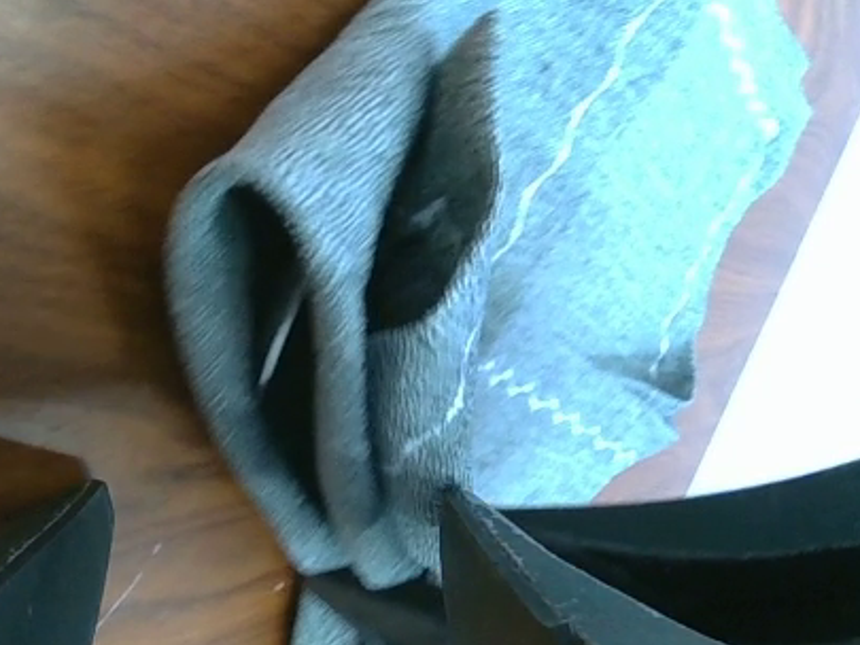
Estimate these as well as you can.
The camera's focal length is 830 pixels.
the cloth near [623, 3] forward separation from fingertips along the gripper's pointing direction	11.2 centimeters
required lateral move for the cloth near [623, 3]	right
